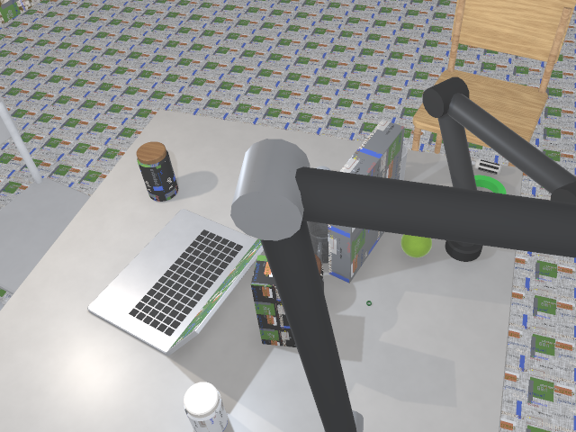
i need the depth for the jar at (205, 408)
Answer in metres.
0.927 m
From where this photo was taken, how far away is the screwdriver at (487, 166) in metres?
1.387 m
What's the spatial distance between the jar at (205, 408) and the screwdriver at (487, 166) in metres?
0.890 m
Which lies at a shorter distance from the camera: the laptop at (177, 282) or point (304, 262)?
Point (304, 262)
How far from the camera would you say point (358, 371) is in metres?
1.062 m
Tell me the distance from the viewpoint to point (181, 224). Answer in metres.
1.334 m
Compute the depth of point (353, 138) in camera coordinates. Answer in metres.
2.888 m
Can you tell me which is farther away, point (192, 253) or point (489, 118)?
Point (192, 253)
